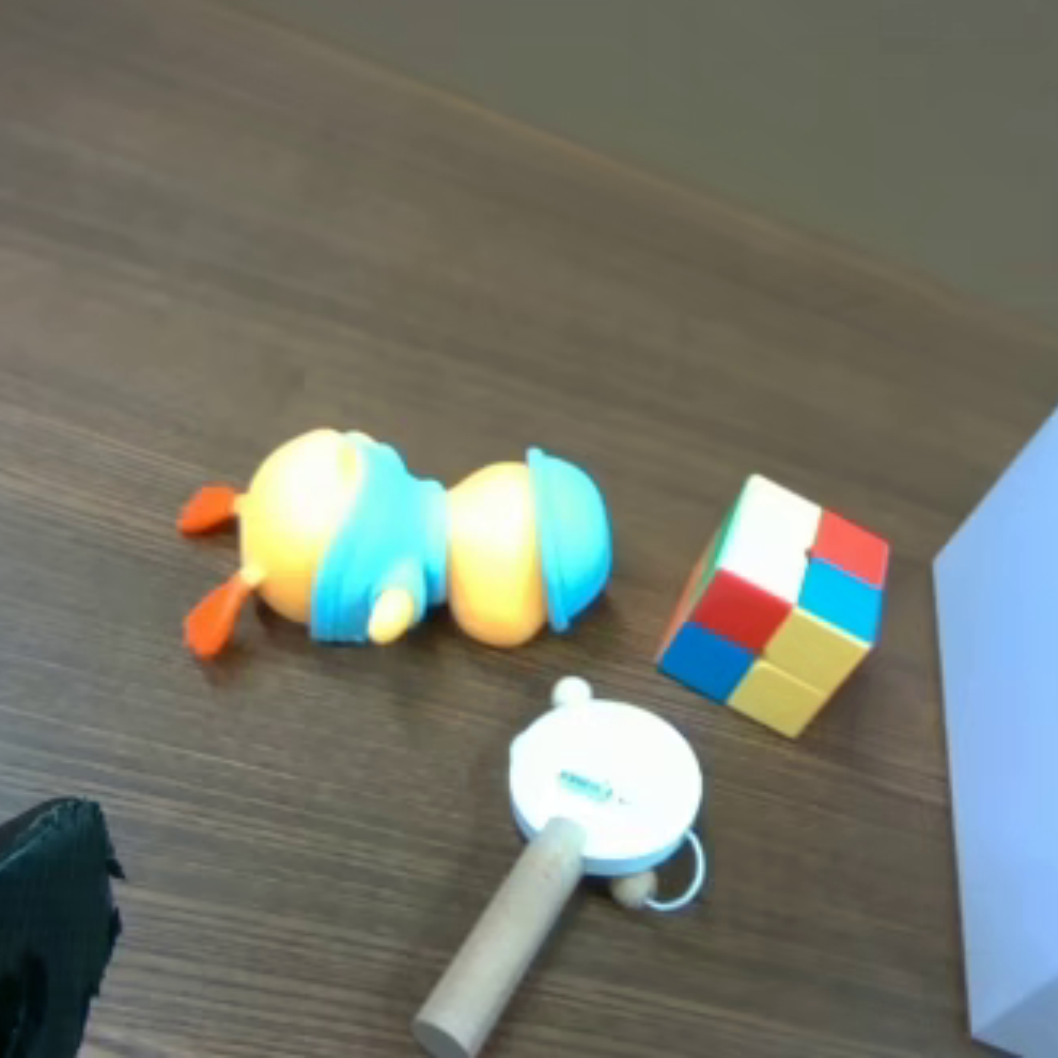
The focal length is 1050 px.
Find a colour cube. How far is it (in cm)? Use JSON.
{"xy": [780, 607], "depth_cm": 29.5}
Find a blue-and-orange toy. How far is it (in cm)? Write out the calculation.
Pixel: (373, 546)
Edges: (242, 544), (608, 532)
Size in pixels = sqrt((608 - 242)**2 + (544 - 532)**2) = 366 px
Actual size ~ 9.8 cm
Depth = focal length * actual size / size in pixels = 1050 * 9.8 / 366 = 28.1 cm
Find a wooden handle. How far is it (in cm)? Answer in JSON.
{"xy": [472, 992], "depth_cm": 22.2}
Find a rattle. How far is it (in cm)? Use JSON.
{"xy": [607, 783], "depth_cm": 27.0}
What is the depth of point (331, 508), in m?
0.266
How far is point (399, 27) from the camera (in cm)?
57.4
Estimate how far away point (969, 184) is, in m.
0.602
